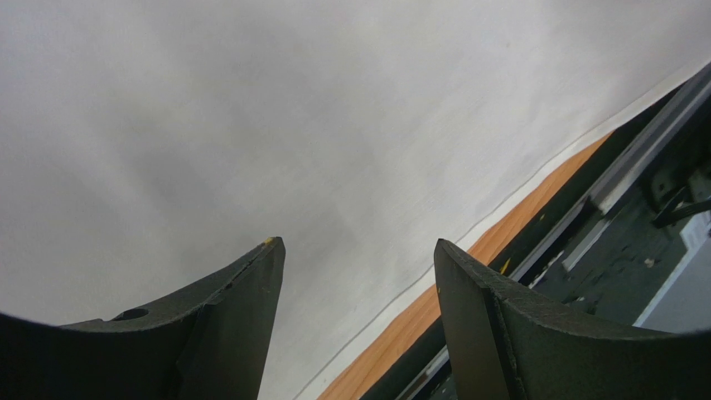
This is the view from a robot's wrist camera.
Say whether the surface at [629, 287] sits closer to the lens than the surface at [416, 311] does.
=> no
Would you say the surface at [692, 152] or the surface at [294, 130] is farther from the camera?
=> the surface at [692, 152]
Guess how far the surface at [677, 194] is from the lens. Answer in inches.
=> about 12 inches
Quick one: depth of the surface at [315, 218] in inches?
=> about 7 inches
